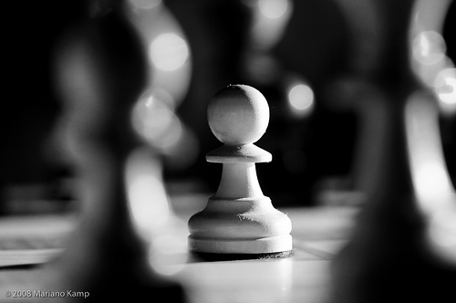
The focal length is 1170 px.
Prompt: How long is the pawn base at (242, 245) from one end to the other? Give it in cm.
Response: Judging from the image, the pawn base at (242, 245) is about 2.9 cm long.

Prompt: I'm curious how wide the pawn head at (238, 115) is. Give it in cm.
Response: Measured across, the pawn head at (238, 115) comes to 1.7 cm.

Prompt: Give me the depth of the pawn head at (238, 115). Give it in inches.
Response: The pawn head at (238, 115) has a depth from the camera of 12.8 in.

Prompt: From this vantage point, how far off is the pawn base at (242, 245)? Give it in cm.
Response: The camera sees the pawn base at (242, 245) at a depth of 32.5 cm.

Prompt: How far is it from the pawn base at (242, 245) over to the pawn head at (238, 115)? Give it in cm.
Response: The vector from the pawn base at (242, 245) to the pawn head at (238, 115) has a length of 3.6 cm.

